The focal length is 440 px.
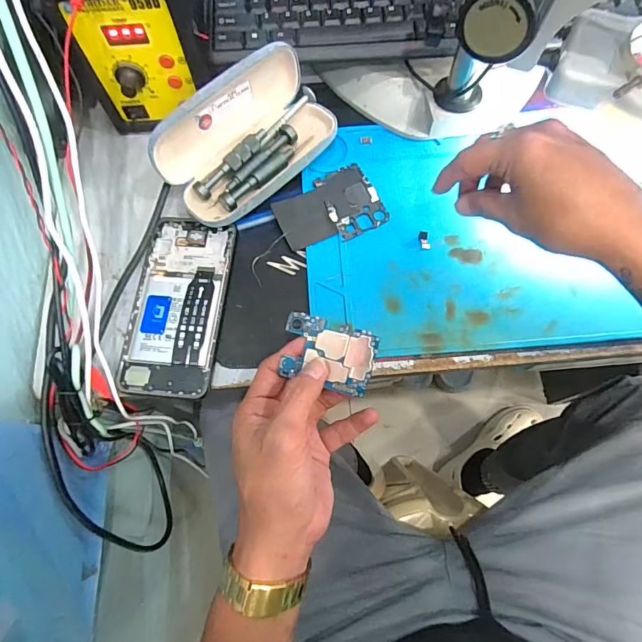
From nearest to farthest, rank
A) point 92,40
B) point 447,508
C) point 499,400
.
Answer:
1. point 92,40
2. point 447,508
3. point 499,400

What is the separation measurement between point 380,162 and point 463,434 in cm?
78.6

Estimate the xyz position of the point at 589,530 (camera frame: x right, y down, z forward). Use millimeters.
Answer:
(284, 221, 460)

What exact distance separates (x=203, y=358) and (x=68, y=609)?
24.8cm

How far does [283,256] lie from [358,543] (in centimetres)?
32.8

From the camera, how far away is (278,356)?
12.57 inches

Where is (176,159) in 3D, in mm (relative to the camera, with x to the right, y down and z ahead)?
(-128, -143, 384)

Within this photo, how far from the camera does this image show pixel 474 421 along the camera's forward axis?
1.022 metres

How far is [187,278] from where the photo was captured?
37.7 centimetres

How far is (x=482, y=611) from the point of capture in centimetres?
40.4

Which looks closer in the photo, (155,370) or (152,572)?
(155,370)

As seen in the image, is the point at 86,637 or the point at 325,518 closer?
the point at 325,518

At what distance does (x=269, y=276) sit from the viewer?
0.382m

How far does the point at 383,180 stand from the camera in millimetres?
406

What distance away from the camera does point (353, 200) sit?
15.68 inches

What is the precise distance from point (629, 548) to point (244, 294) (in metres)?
0.459

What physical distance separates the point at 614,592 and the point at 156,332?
488 mm

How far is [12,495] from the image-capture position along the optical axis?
1.052 feet

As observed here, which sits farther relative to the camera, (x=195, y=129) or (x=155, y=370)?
(x=195, y=129)

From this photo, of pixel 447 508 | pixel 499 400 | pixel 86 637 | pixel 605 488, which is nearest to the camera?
pixel 86 637

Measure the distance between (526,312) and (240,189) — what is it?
26.8 centimetres

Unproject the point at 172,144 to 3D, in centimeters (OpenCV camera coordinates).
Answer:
(-12.8, -15.3, 37.7)

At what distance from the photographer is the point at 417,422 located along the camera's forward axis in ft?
3.342
